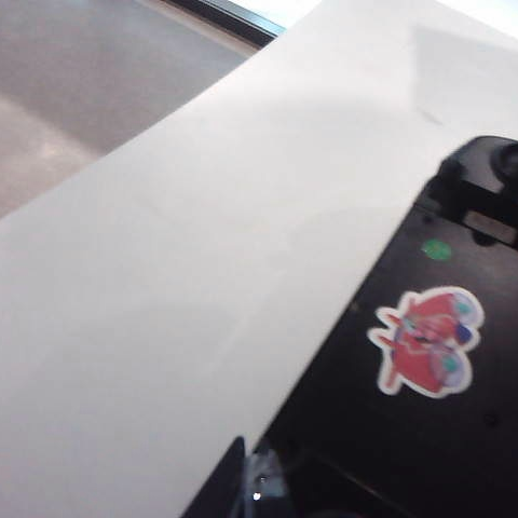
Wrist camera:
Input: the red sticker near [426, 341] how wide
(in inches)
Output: 1.5 in
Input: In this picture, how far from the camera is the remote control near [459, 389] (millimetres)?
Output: 154 mm
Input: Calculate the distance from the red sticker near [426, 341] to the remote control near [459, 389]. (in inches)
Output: 0.7 in
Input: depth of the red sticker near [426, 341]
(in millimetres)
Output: 163 mm
